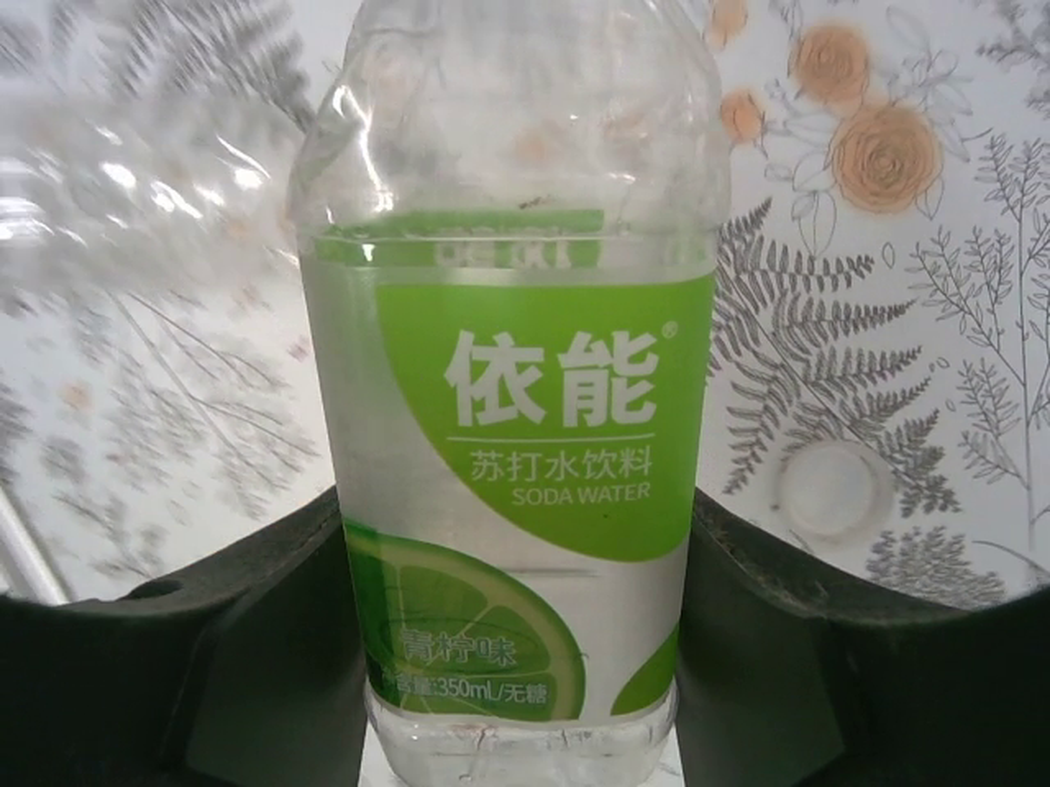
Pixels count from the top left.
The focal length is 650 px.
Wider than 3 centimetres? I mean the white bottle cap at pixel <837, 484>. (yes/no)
yes

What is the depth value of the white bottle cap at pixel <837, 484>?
25.1 centimetres

